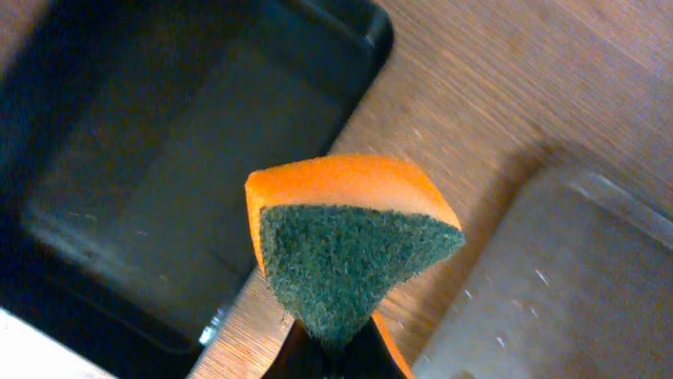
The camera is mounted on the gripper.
In camera coordinates, the point at (552, 154) has a depth of 25.6 cm.
Between the point at (627, 45) and the point at (362, 184), the nearer to the camera turns out to be the point at (362, 184).
The distance from the camera to the point at (276, 246) is 6.3 cm.
In camera coordinates, the point at (612, 160) has a depth of 25.9 cm.
In this image, the depth of the point at (434, 18) is roughly 25.2 cm.
